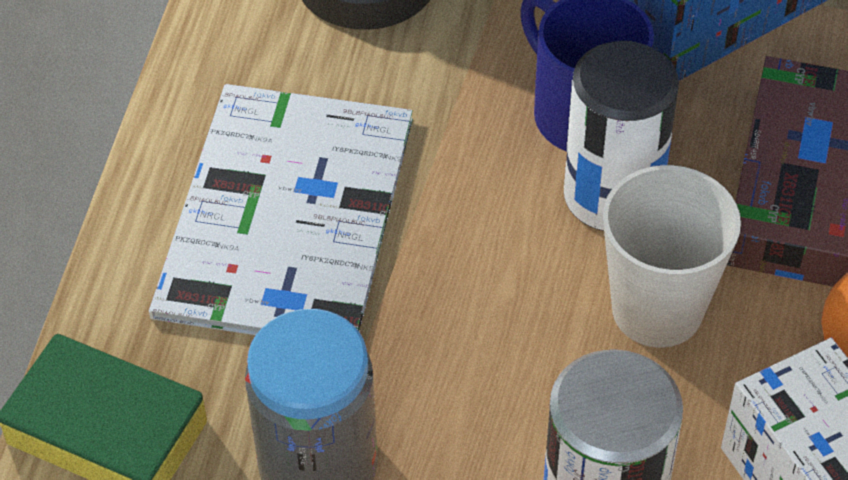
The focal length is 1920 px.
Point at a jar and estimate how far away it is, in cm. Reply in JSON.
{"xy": [312, 399], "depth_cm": 105.9}
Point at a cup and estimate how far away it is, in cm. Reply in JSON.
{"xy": [670, 238], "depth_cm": 122.8}
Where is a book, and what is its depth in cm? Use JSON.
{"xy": [283, 211], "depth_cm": 128.0}
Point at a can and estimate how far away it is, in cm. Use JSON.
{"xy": [616, 122], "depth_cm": 118.5}
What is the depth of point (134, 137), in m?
1.33
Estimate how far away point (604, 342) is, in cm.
122.5
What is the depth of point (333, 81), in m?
1.36
